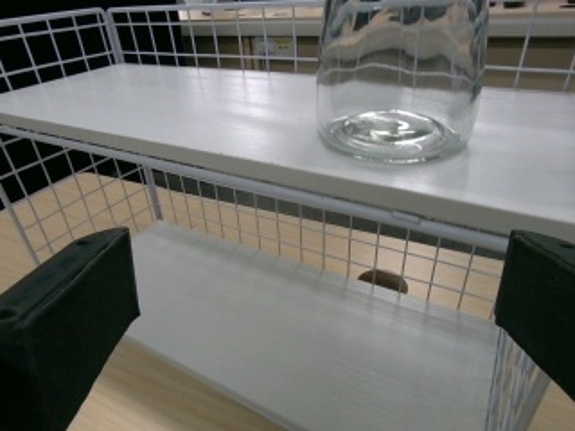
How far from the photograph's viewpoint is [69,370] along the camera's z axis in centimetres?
6.8

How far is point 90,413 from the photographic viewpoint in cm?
28.9

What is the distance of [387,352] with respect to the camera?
0.31 meters

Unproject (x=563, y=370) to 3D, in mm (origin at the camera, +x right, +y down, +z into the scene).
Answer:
(55, 31, 78)

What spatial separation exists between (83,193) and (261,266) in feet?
1.19

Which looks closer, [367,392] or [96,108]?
[96,108]

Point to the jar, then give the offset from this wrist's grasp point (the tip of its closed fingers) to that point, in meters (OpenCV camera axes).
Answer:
(401, 81), offset (0.035, -0.055, 0.028)

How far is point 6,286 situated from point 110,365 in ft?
0.63

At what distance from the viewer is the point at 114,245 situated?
0.08m

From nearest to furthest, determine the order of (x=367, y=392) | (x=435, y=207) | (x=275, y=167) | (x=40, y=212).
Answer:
(x=435, y=207) < (x=275, y=167) < (x=367, y=392) < (x=40, y=212)

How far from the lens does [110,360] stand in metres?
0.33

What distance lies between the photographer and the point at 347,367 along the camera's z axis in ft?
0.98

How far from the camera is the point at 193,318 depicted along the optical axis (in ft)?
1.15

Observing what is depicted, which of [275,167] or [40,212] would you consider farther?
[40,212]

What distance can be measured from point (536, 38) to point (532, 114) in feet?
4.24

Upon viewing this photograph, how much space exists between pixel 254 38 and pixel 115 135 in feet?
5.11

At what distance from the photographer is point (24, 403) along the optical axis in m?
0.06

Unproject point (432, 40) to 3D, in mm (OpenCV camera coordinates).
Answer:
(50, -61, 136)
